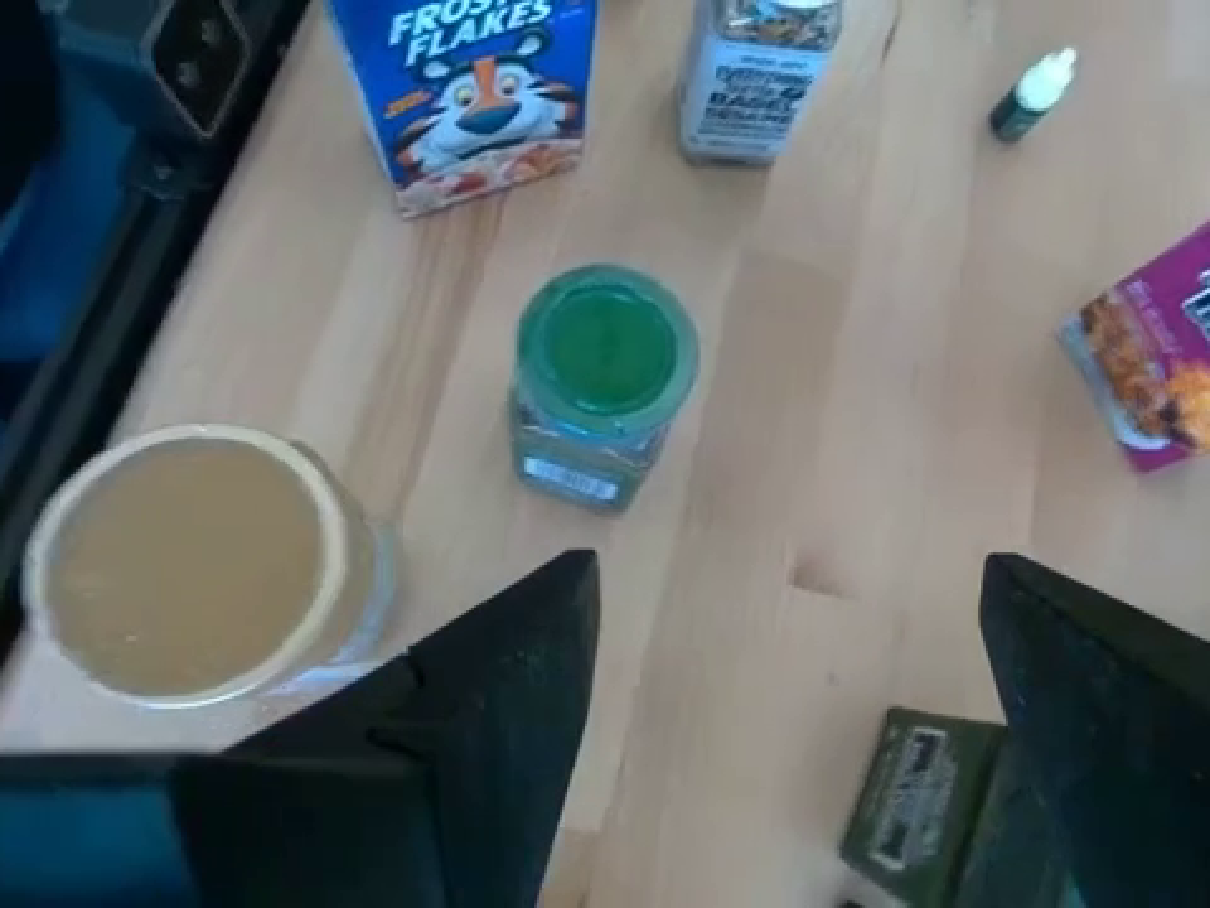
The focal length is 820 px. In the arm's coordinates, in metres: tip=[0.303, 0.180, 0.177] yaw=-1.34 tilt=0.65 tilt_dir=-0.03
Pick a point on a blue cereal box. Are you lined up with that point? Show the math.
Blue cereal box: at (487, 92)
Spot straight below the gripper: (646, 641)
Error right in the picture ≈ -0.063 m
Error up in the picture ≈ 0.167 m
Picture right, in the arm's axes = (cos(yaw), sin(yaw)) = (cos(-1.34), sin(-1.34)) = (0.229, -0.973)
Picture up, in the arm's axes = (-sin(yaw), cos(yaw)) = (0.973, 0.229)
Move = error right × picture right + error up × picture up = -0.063 × (0.229, -0.973) + 0.167 × (0.973, 0.229) = (0.148, 0.100) m
Goal = tip + move = (0.303, 0.180) + (0.148, 0.100) = (0.451, 0.280) m
Distance to move = √(0.148² + 0.100²) = 0.179 m
Lined up (within 0.02 m)? 0.179 ≥ 0.02, so no
